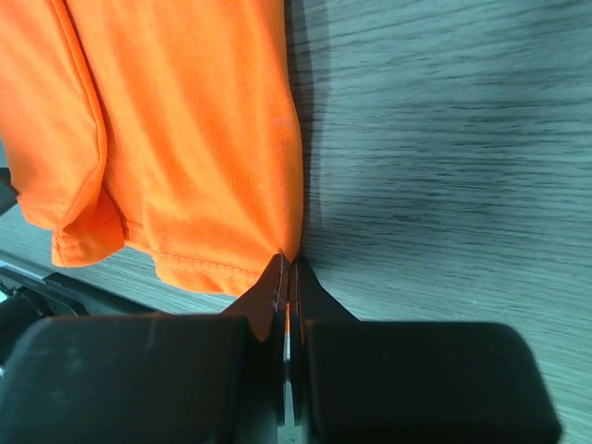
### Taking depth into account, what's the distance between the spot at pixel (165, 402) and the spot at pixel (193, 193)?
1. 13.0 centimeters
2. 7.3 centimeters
1

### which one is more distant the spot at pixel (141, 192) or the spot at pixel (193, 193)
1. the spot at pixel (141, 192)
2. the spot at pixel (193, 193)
1

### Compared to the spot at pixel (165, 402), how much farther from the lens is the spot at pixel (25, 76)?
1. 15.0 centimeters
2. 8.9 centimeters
1

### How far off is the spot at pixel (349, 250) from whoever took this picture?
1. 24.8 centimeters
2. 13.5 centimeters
2

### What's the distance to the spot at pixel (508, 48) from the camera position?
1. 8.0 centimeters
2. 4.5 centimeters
1

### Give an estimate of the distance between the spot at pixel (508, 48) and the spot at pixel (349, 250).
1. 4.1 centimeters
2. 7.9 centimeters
2

